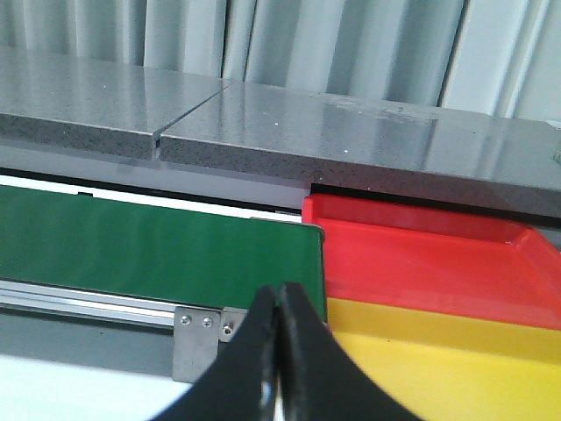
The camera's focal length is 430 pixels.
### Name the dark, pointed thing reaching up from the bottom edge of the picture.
the gripper

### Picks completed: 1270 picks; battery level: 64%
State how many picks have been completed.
1270 picks

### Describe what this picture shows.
A dark gripper points towards a flat green panel beside red and yellow tray-like areas, with speckled grey slabs behind them.

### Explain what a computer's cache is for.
A cache keeps frequently used data close at hand so it can be accessed faster.

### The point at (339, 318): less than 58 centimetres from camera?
yep

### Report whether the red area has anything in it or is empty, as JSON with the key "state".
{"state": "empty"}

